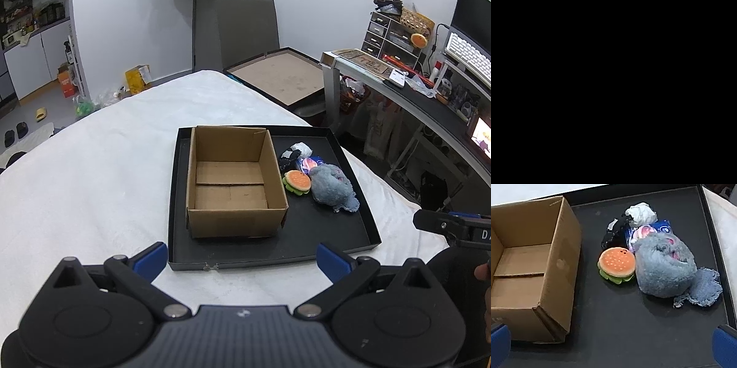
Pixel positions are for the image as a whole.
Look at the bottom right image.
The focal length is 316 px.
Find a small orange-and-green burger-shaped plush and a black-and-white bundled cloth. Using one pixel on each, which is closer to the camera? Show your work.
Small orange-and-green burger-shaped plush: pixel (617, 264), depth ≈ 42.7 cm
Black-and-white bundled cloth: pixel (612, 234), depth ≈ 47.0 cm
Depths: 42.7 < 47.0
Answer: small orange-and-green burger-shaped plush
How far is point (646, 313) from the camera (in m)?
0.40
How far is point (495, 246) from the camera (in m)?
0.50
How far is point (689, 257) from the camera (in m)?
0.38
